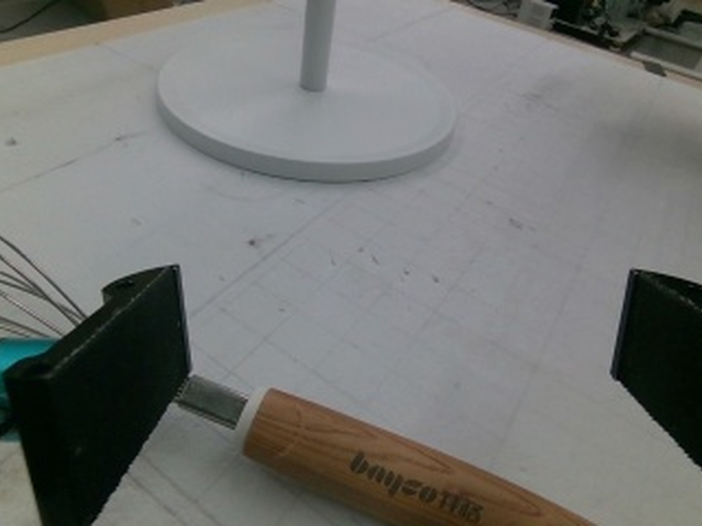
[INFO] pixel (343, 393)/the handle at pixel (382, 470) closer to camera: The handle at pixel (382, 470).
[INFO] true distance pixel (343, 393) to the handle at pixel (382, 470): 43 millimeters.
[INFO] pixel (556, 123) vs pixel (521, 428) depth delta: 203 millimeters.
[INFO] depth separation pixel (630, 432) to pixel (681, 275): 77 millimeters.
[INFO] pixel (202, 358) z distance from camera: 181 millimeters.
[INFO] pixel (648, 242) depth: 278 millimeters.
